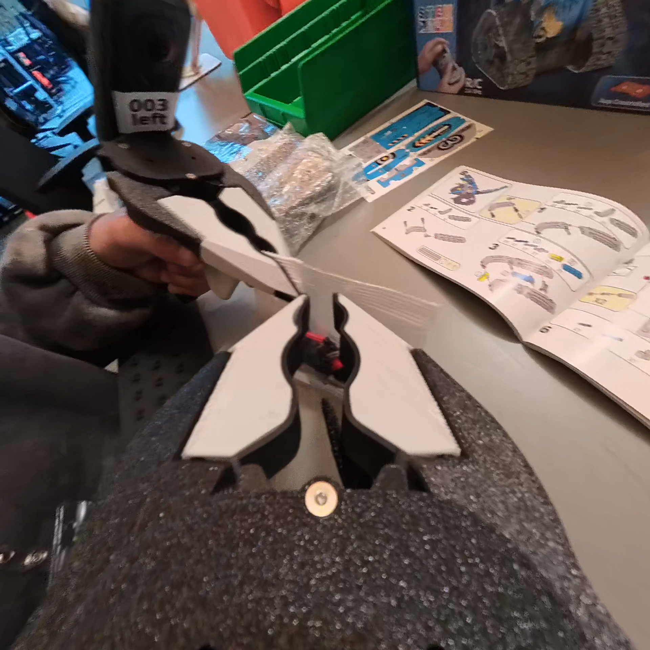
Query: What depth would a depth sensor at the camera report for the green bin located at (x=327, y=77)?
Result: 347 millimetres
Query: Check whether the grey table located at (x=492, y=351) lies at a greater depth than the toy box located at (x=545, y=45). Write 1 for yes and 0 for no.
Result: 0
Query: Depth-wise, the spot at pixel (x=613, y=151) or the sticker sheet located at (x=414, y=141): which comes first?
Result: The spot at pixel (x=613, y=151)
